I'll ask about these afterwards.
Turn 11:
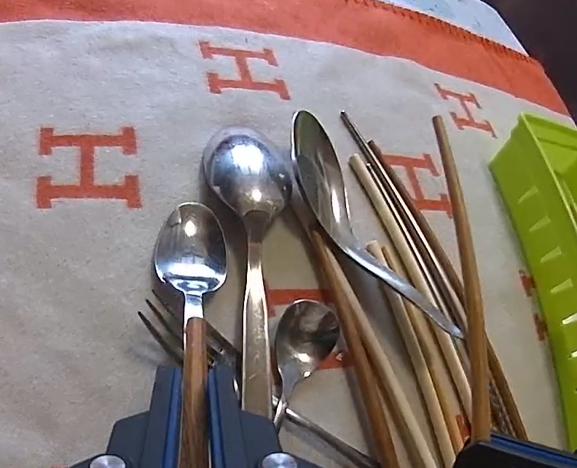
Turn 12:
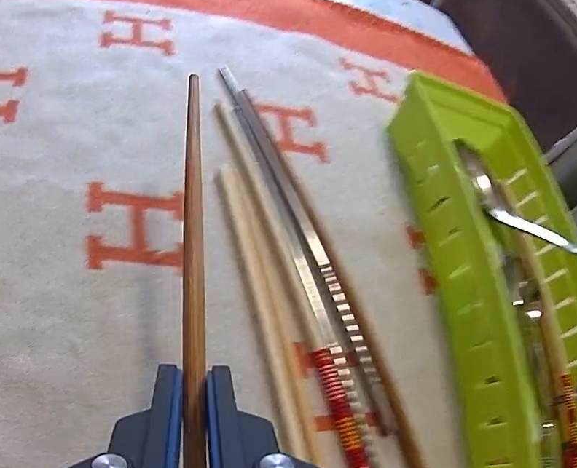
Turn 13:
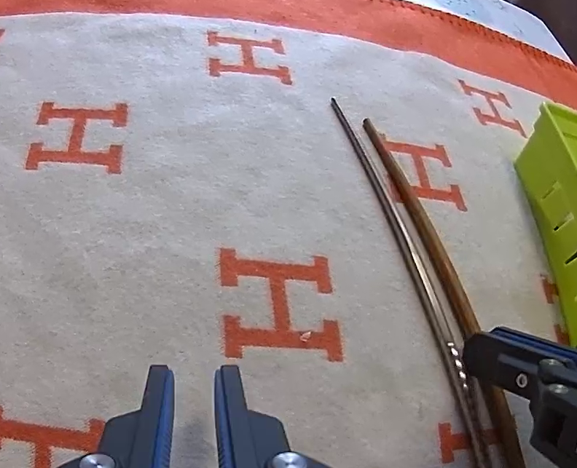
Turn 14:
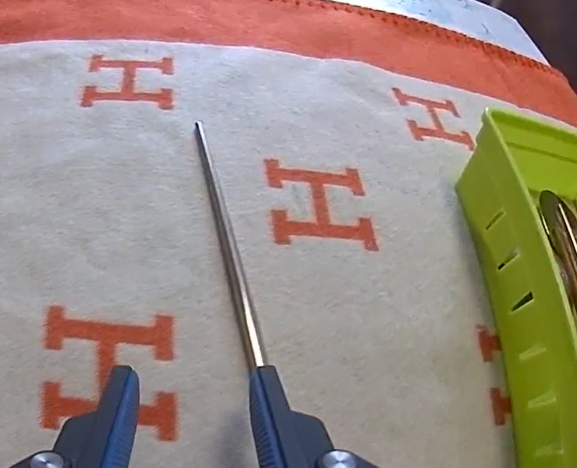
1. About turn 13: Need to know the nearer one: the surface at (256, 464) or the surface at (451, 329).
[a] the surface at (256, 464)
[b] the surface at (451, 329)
[a]
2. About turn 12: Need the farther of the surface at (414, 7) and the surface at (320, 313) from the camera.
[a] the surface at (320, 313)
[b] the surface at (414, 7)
[b]
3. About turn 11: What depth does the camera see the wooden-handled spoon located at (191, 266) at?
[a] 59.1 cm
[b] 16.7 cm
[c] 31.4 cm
[b]
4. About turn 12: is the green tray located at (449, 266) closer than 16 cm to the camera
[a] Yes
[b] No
[b]
